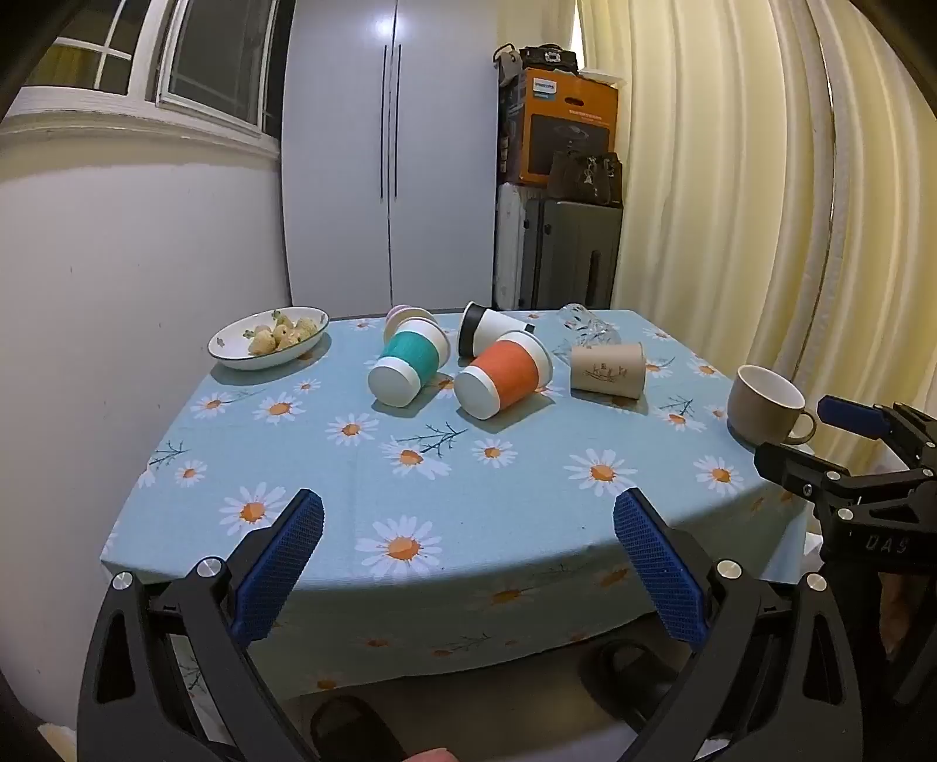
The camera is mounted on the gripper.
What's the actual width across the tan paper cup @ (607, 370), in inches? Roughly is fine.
2 inches
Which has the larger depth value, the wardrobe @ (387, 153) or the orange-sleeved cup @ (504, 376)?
The wardrobe
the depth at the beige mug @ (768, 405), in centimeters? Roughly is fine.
29 centimeters
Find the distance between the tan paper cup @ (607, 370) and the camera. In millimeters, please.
392 millimeters
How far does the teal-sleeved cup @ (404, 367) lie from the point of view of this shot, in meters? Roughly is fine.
0.37 meters
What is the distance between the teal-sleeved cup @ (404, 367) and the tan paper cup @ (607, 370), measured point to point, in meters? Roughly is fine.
0.22 meters
